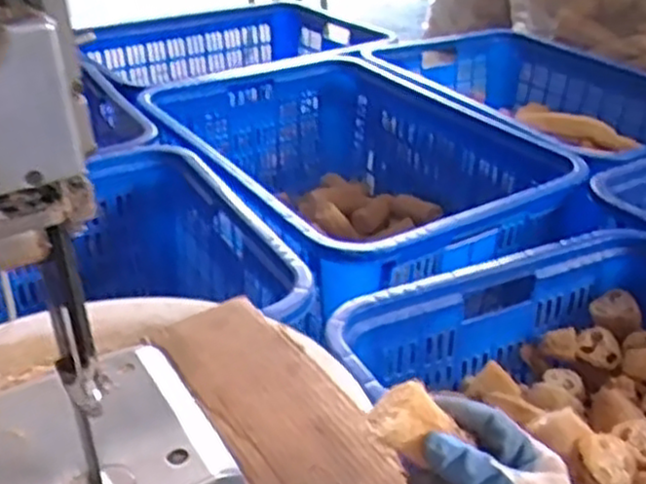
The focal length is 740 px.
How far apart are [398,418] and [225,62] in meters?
2.140

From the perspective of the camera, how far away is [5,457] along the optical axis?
1.859 feet

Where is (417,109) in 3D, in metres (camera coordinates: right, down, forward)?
(0.219, -0.306, 1.710)

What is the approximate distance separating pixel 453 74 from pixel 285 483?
1.855 metres

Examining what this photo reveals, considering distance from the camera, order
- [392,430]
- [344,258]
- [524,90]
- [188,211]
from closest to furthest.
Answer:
[392,430]
[344,258]
[188,211]
[524,90]

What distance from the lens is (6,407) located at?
61.5 centimetres

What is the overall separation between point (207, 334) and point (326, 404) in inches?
5.93

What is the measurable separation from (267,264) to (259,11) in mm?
1495

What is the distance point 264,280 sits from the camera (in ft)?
3.547

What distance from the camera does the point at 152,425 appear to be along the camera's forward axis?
601 millimetres

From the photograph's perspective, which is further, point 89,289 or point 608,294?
point 89,289

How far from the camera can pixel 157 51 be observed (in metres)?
2.302

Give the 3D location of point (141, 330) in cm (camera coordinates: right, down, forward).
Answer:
(-17.6, 8.6, 72.6)

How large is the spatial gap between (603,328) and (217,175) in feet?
2.160

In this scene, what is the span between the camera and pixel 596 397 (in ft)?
3.216

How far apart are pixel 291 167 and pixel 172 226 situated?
0.572m

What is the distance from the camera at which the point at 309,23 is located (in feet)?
7.871

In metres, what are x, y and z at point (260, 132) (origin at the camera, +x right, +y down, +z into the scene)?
(-0.157, -0.275, 1.869)

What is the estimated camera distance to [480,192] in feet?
5.560

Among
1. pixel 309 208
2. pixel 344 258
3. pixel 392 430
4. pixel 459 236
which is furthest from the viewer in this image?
pixel 309 208

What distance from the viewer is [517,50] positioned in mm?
2223

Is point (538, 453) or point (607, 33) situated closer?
point (538, 453)

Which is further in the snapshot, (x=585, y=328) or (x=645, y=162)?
(x=645, y=162)
